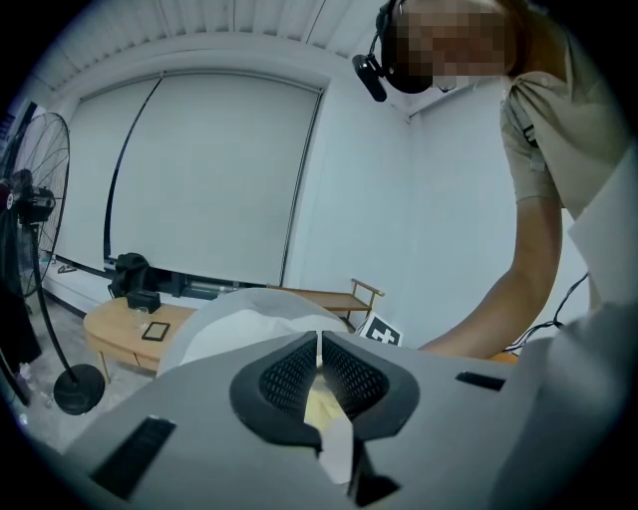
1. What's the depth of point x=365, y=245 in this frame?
48.8 in.
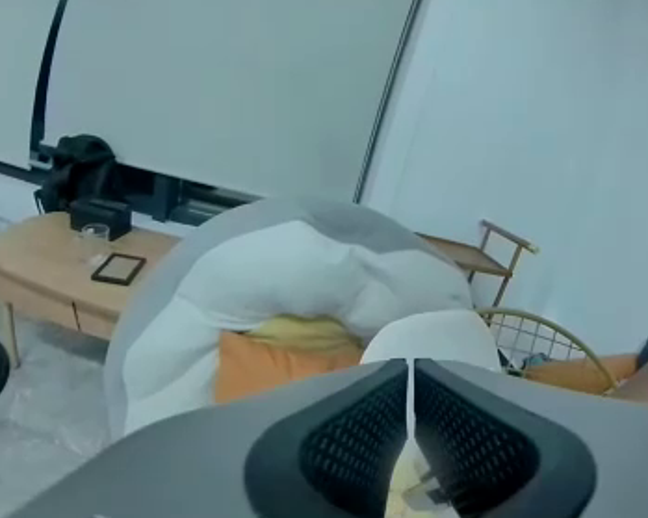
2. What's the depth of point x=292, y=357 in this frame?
20.2 in.
